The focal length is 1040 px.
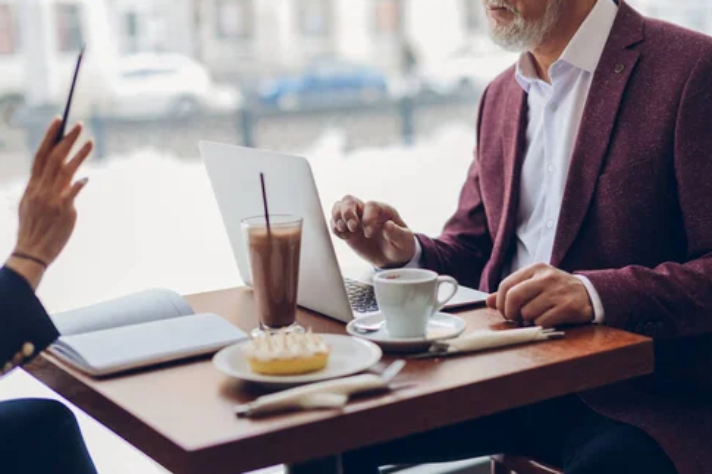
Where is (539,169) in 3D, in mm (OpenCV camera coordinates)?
(309, -114, 1739)

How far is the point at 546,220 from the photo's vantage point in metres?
1.68

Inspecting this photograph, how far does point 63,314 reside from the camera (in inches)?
56.1

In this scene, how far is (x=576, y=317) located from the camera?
4.33 feet

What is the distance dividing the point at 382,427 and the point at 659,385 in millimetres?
618

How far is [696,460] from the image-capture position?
1.43 m

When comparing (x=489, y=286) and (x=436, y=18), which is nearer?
(x=489, y=286)

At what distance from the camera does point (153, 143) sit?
6.47 ft

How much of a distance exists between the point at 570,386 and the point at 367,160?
1180mm

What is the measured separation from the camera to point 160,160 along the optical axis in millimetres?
1992

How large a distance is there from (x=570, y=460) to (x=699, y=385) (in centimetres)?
22

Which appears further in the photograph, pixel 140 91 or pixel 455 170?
pixel 455 170

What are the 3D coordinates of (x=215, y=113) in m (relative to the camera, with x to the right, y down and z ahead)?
(-0.27, -0.24, 2.02)

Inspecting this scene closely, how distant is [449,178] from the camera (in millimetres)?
2446

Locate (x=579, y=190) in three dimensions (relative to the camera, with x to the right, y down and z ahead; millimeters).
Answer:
(337, -71, 1556)

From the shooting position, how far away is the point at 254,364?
3.66 ft

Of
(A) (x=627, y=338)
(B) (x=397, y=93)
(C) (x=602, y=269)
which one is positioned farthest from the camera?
(B) (x=397, y=93)

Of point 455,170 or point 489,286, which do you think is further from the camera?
point 455,170

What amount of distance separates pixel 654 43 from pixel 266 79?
0.79 m

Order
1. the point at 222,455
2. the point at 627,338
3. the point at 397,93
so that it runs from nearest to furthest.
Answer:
the point at 222,455, the point at 627,338, the point at 397,93

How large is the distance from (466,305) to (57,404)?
0.56 meters

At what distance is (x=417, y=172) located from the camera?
2.39 meters

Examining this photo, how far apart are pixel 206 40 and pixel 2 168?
1.43 feet
